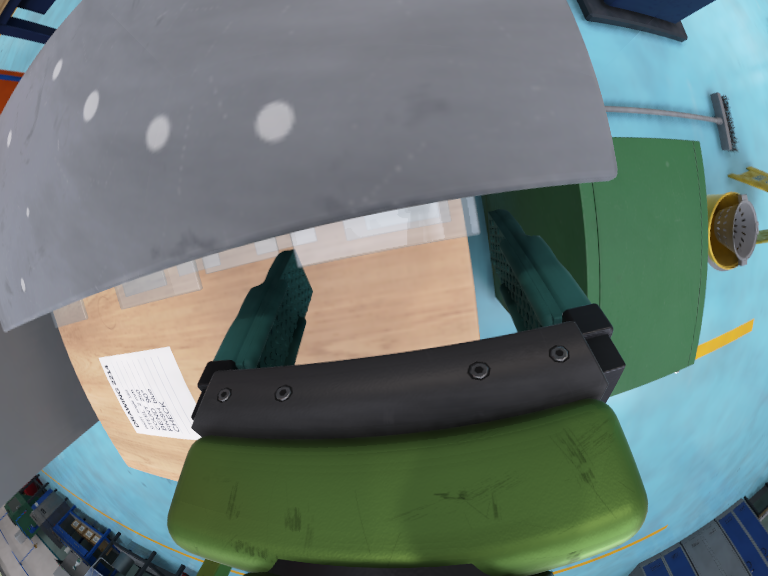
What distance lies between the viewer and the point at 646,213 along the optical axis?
0.322 meters

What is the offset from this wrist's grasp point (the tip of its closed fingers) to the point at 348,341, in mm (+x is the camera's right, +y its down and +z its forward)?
(-52, 89, 258)

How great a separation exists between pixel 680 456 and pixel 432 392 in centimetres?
242.7

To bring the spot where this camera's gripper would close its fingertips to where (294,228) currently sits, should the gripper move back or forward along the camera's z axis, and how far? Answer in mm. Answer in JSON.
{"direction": "back", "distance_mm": 79}

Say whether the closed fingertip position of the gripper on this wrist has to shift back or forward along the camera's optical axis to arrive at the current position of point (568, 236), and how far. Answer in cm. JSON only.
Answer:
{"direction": "forward", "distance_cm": 24.0}

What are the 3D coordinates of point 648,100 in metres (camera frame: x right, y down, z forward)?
(1.022, -0.724, 0.736)

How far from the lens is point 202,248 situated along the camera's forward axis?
0.252 ft

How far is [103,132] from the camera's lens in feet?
0.228

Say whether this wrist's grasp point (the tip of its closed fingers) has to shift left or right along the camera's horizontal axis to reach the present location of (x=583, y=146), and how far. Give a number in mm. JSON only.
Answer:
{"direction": "right", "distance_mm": 44}

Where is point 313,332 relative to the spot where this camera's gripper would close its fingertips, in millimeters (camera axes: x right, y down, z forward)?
(-100, 77, 260)

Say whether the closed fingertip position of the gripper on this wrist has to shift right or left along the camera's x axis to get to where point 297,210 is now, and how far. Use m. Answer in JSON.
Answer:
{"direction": "left", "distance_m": 0.026}

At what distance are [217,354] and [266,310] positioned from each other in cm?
2.6

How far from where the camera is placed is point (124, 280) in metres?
0.084

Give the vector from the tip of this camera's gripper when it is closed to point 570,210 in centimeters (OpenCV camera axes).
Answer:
(25.2, -9.0, 21.6)

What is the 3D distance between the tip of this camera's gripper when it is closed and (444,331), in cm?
26.3

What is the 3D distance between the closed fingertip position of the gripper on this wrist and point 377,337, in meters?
0.266

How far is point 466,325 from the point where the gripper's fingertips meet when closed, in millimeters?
265

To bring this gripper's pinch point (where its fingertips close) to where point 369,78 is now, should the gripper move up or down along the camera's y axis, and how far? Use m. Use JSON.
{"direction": "up", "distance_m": 0.032}

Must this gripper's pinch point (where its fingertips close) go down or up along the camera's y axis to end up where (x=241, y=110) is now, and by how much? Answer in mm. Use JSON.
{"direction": "up", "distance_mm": 29}

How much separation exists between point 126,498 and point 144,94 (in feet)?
12.522
